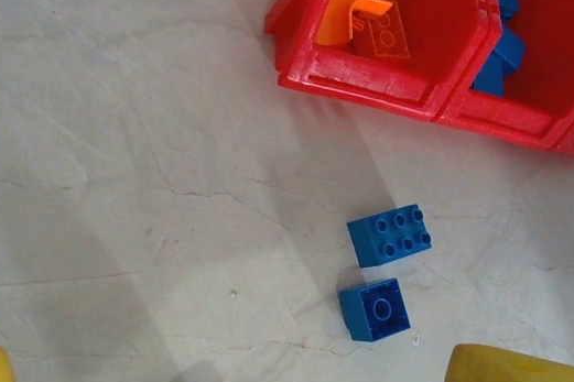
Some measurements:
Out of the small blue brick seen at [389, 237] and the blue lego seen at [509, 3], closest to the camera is the small blue brick.
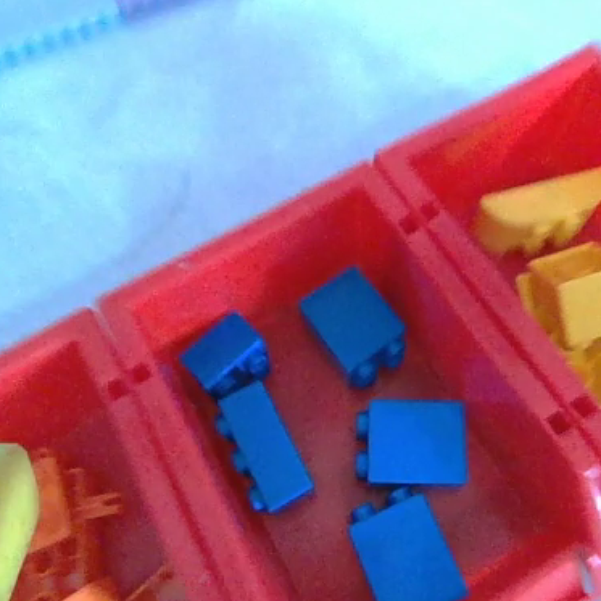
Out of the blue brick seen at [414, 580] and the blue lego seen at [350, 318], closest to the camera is the blue brick.
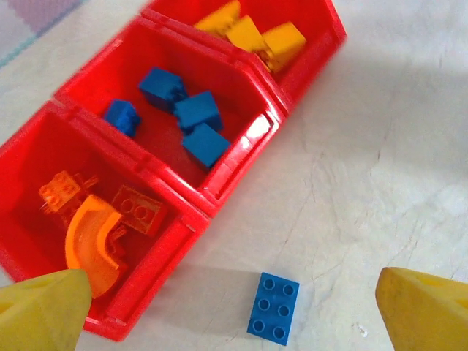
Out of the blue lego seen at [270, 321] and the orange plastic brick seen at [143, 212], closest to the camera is the blue lego.
